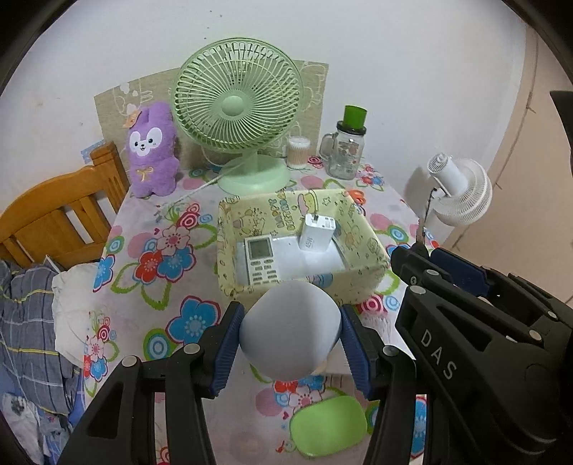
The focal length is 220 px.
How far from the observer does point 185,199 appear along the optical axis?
1.468 feet

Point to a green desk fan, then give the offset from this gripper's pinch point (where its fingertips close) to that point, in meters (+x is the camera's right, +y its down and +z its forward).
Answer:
(238, 107), offset (-0.076, -0.248, 0.143)

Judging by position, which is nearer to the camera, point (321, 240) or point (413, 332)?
point (413, 332)

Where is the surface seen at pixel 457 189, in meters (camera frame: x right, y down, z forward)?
(0.602, -0.220, 0.598)

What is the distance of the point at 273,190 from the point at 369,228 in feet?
0.86

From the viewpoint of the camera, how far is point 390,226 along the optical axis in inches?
17.02

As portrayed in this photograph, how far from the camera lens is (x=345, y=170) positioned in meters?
0.51

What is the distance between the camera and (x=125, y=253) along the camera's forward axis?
341mm

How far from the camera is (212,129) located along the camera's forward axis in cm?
30.4

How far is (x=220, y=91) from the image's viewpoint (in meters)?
0.25

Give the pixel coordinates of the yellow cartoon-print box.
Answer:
(362, 283)

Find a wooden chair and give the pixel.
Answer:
(54, 218)

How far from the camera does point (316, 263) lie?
13.75 inches

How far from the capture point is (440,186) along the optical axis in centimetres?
63.7

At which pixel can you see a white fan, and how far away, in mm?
[458,190], 598 mm

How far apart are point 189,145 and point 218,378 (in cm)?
57.8

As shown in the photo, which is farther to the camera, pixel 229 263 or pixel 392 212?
pixel 392 212

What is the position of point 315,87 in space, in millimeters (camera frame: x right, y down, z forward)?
(68, -420, 453)

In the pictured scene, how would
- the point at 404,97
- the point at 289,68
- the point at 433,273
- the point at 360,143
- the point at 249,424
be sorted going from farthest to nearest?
the point at 404,97 → the point at 360,143 → the point at 289,68 → the point at 249,424 → the point at 433,273

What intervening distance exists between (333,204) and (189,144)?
0.41 m

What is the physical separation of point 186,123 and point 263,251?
25.8cm
